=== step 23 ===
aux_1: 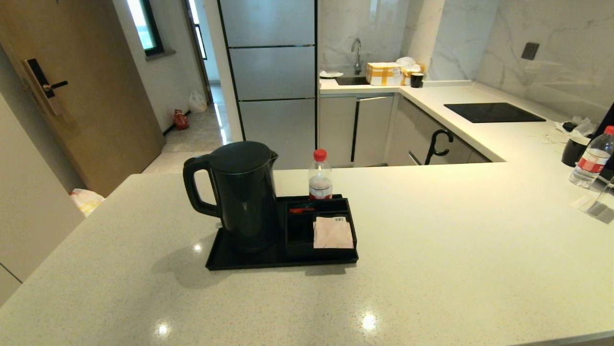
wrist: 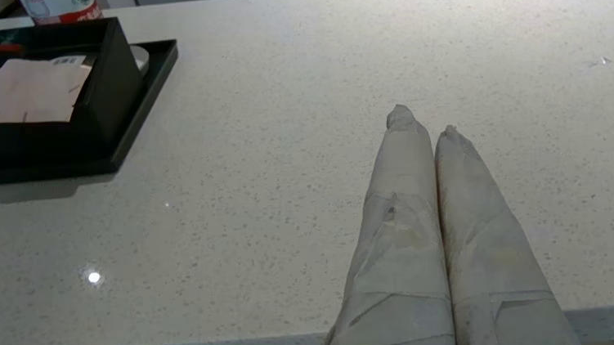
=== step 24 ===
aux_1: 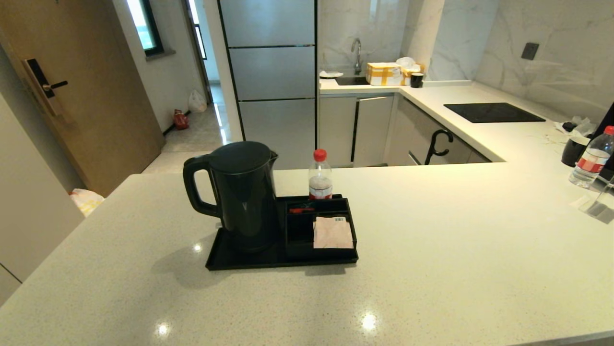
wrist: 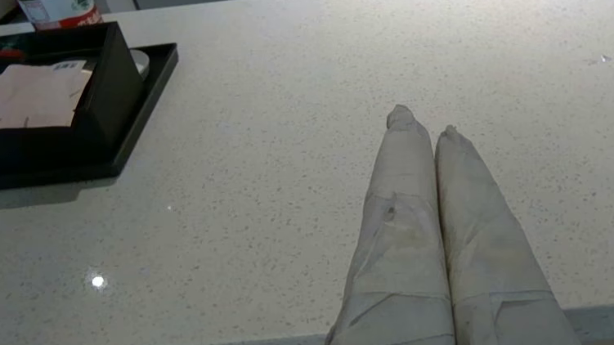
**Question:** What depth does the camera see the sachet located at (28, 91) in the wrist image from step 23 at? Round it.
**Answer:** About 50 cm from the camera.

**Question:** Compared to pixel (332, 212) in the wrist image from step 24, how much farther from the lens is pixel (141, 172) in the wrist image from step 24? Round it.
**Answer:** Estimated 9 cm.

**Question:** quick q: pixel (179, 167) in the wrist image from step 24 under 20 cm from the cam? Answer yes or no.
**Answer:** no

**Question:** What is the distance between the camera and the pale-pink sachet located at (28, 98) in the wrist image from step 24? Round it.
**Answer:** Maybe 50 cm.

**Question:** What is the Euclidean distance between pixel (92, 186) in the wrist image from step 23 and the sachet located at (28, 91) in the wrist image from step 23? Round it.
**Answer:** Looks like 10 cm.

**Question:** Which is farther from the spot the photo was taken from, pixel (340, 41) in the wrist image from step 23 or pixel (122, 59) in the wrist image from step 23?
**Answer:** It would be pixel (340, 41) in the wrist image from step 23.

